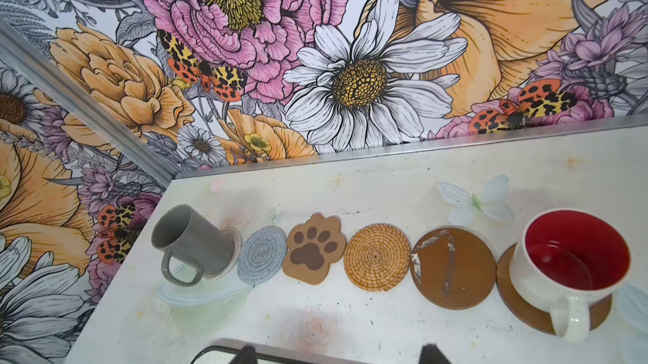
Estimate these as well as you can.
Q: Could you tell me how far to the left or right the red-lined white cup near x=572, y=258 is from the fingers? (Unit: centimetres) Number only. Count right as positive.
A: 27.9
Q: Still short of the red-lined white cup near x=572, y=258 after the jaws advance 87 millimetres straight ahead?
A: yes
